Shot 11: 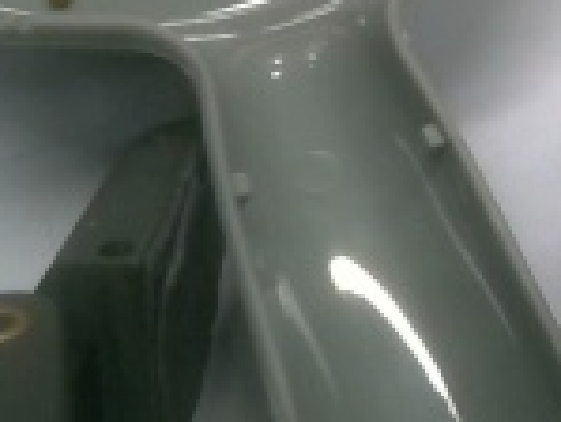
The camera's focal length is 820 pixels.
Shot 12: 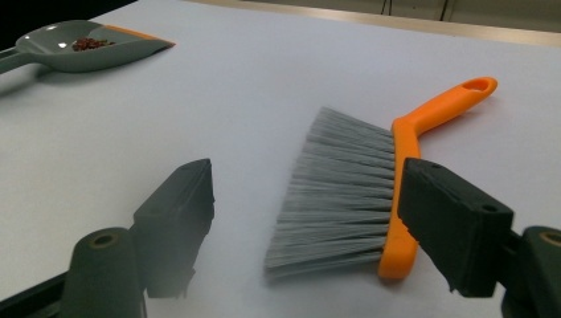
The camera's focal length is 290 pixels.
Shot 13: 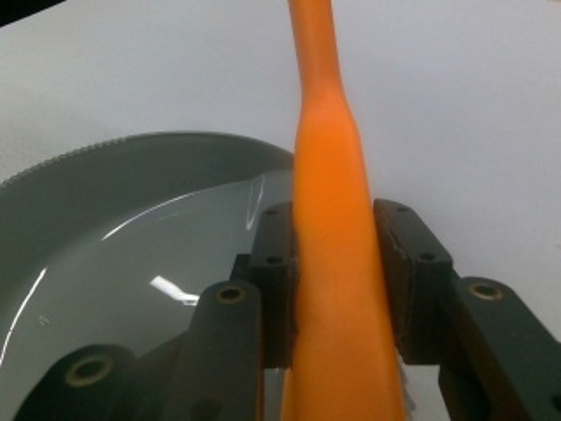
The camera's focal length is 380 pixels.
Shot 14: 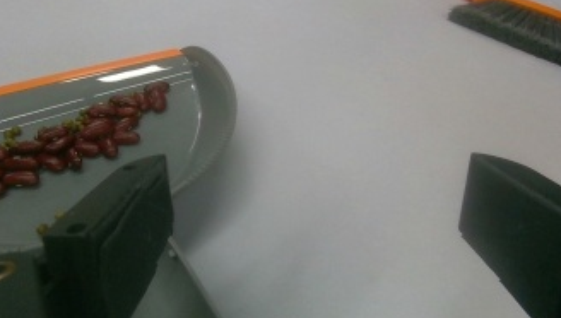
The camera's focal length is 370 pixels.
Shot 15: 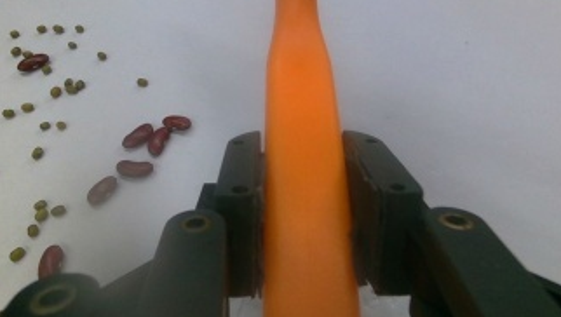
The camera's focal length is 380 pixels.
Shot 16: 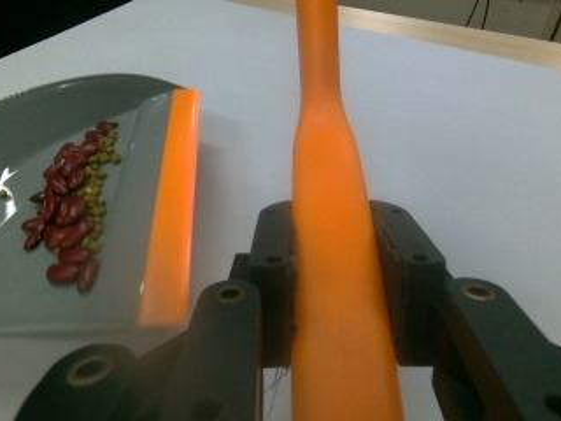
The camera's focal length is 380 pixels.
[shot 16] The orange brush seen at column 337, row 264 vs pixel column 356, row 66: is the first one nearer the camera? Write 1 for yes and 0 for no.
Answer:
1
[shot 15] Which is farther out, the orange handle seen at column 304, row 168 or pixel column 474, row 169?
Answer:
pixel column 474, row 169
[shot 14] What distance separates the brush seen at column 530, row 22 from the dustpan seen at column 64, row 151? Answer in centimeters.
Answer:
41.2 cm
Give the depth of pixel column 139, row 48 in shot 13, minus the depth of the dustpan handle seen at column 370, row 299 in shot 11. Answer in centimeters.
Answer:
22.3 cm
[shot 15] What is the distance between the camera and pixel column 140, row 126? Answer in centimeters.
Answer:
18.4 cm
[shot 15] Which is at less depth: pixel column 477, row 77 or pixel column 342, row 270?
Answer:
pixel column 342, row 270
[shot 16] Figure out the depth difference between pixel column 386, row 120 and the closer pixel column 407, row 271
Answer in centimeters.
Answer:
20.3 cm
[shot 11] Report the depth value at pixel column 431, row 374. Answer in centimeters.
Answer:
8.0 cm
